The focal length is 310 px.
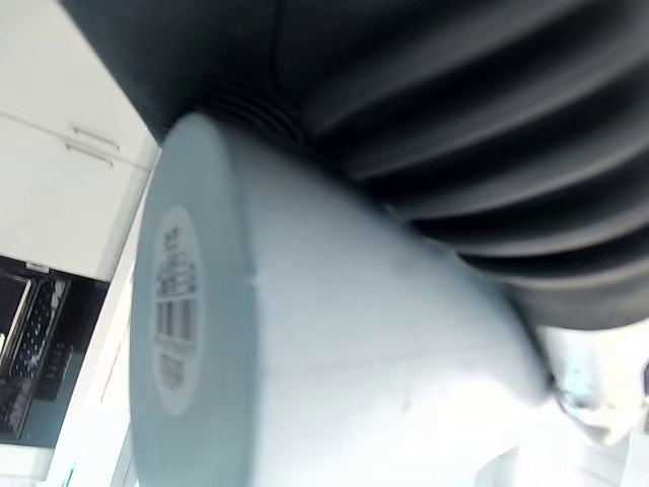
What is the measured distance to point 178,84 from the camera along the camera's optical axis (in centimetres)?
6.8

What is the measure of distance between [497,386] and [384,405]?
0.033 meters

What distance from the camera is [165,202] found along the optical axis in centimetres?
8.2

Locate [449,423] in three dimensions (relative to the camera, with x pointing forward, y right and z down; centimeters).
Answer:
(6.9, 2.7, 3.8)

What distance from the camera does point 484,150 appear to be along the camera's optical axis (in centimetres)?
5.9

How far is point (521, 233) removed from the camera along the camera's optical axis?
63 mm

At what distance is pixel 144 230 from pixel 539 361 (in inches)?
4.65

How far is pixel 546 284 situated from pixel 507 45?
0.049 metres

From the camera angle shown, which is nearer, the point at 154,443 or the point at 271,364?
the point at 271,364

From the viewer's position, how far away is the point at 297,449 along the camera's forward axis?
5.2 cm

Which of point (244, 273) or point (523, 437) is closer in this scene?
point (244, 273)

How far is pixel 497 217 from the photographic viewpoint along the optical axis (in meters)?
0.065

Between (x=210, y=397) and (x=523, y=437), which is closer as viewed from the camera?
(x=210, y=397)

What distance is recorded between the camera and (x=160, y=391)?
7.9cm

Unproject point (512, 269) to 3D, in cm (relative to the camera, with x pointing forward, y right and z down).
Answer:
(7.1, 4.2, 0.4)

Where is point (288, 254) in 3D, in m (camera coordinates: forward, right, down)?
(0.057, -0.008, 0.000)

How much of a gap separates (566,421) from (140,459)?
11.9 centimetres

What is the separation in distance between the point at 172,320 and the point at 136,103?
0.178ft

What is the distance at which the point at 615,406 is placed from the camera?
0.080m

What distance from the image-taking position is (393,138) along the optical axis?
0.063 metres
